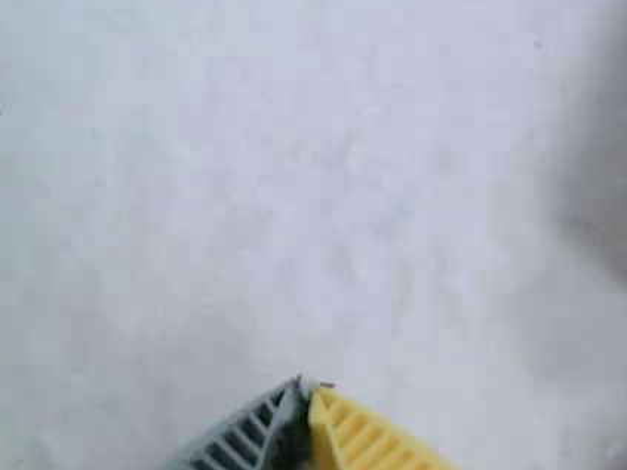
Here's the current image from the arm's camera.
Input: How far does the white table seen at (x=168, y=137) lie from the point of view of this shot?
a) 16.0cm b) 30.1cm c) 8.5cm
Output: a
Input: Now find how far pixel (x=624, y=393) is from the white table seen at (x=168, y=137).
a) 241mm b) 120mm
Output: b
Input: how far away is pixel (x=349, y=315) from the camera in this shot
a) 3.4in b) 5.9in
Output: b
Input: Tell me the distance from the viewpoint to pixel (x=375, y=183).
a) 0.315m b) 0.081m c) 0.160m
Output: c
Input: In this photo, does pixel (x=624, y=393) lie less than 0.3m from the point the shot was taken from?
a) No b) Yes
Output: b
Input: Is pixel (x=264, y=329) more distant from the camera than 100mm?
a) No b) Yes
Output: b
